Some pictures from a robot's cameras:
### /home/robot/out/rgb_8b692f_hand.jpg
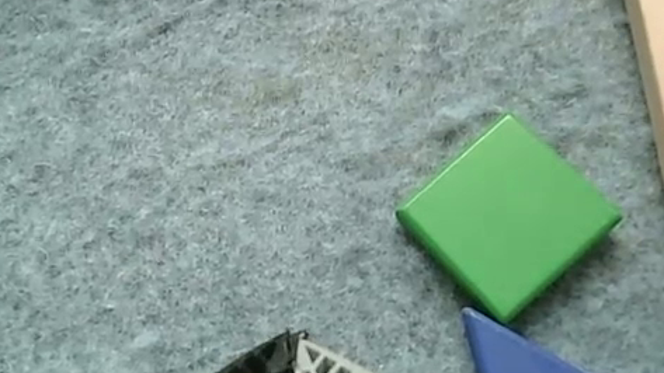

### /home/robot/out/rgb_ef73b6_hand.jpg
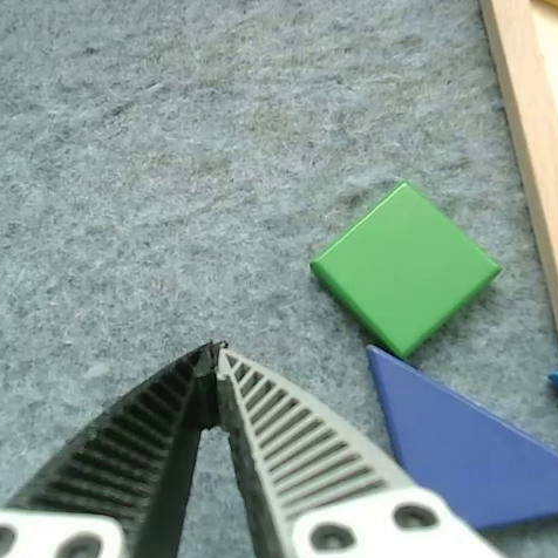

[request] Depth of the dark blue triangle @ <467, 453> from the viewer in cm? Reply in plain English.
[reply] Maybe 12.4 centimeters.
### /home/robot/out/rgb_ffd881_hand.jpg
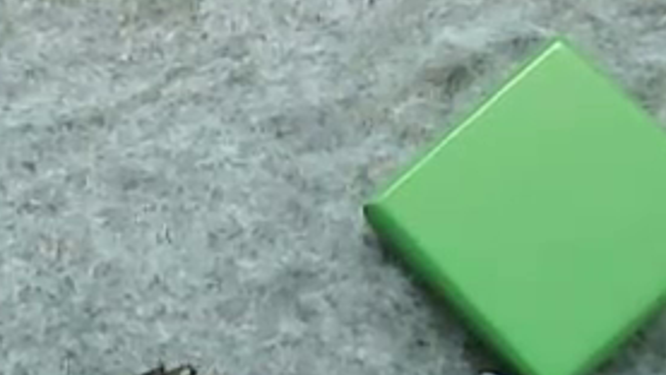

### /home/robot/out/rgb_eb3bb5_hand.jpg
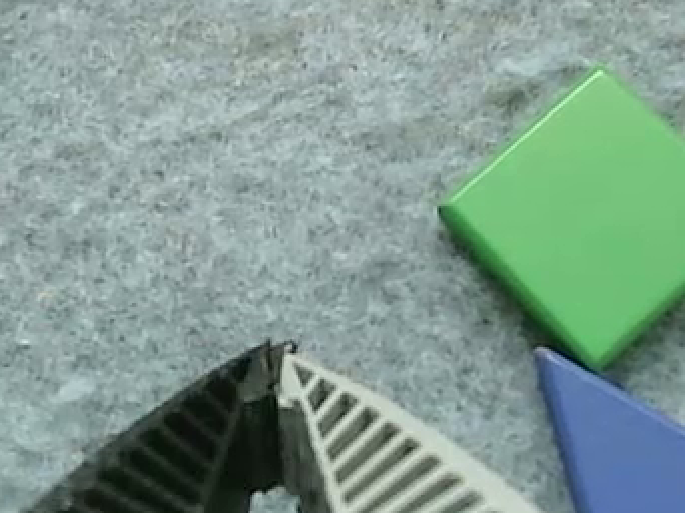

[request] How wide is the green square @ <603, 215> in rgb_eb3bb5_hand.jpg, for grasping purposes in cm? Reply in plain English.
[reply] The green square @ <603, 215> in rgb_eb3bb5_hand.jpg: about 3.5 centimeters.
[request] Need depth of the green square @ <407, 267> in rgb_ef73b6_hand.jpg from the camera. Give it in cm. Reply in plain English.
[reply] 13.7 centimeters or so.
